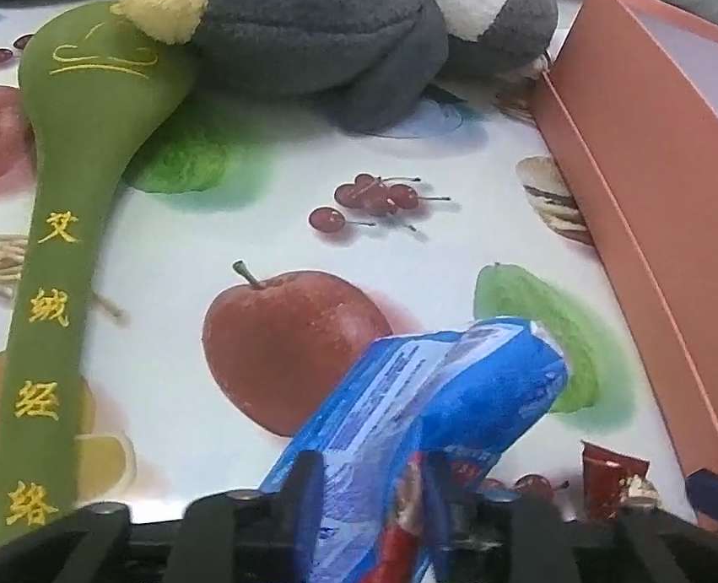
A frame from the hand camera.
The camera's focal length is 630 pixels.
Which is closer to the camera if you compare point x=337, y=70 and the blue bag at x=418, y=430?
The blue bag at x=418, y=430, it seems.
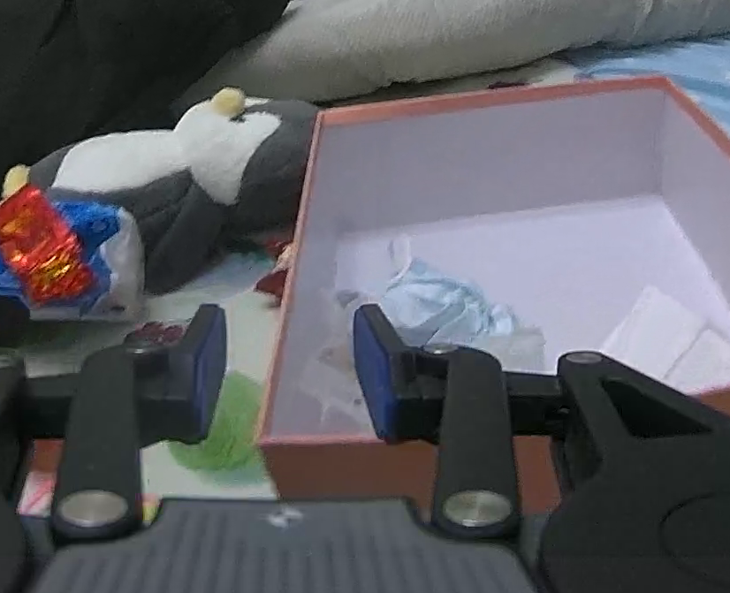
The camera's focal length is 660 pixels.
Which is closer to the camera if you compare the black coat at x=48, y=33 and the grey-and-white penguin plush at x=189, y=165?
The grey-and-white penguin plush, it seems.
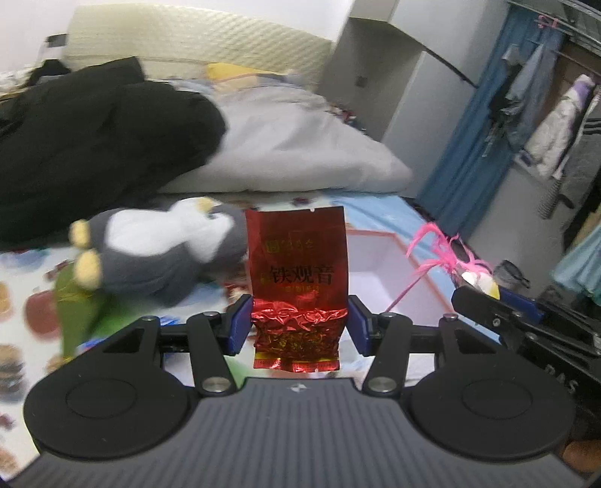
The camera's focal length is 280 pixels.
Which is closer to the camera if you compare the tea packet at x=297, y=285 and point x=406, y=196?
The tea packet at x=297, y=285, it seems.
